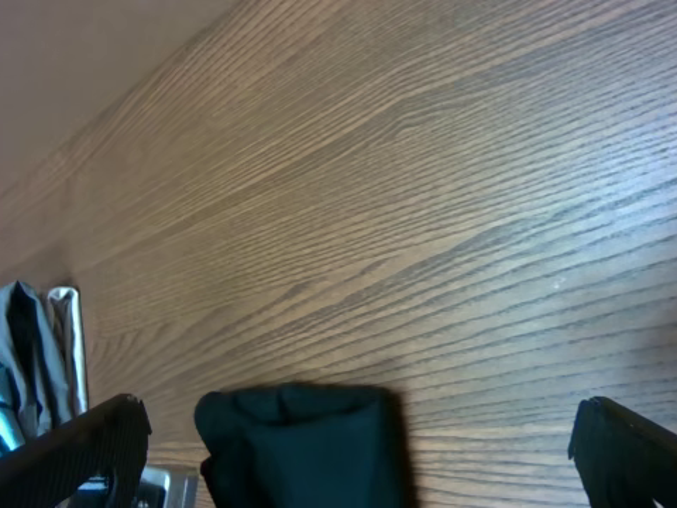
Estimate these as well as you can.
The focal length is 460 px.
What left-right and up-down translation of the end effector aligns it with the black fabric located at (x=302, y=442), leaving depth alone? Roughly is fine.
Left: 0.04 m, down: 0.20 m

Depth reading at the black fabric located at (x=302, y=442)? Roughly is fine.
0.35 m

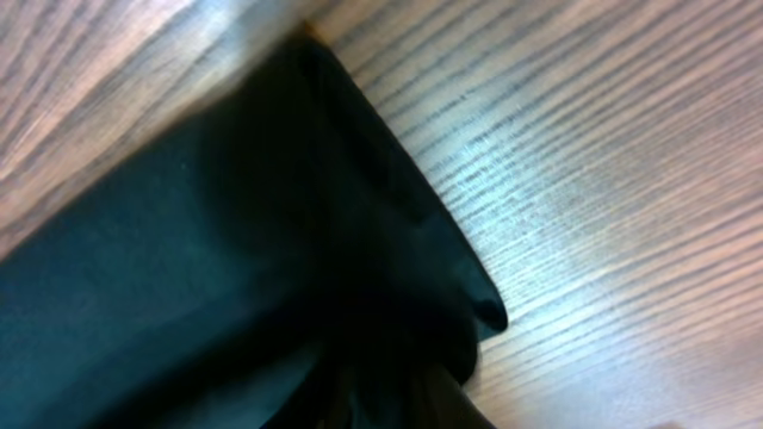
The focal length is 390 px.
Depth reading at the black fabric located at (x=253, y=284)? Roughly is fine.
0.14 m

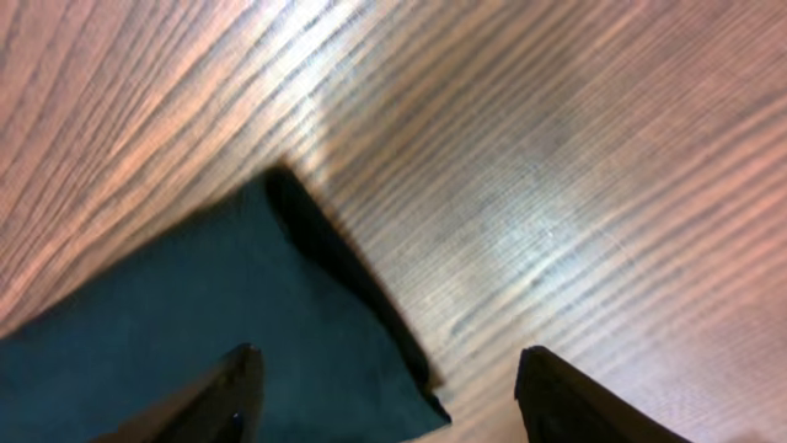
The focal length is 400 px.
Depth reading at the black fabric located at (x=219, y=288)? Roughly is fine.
0.19 m

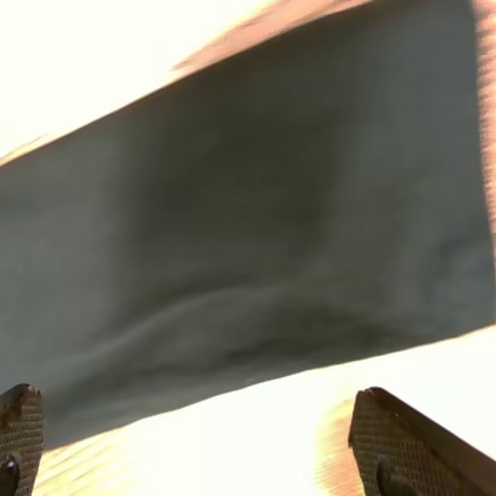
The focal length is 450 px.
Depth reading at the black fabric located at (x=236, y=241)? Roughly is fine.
0.21 m

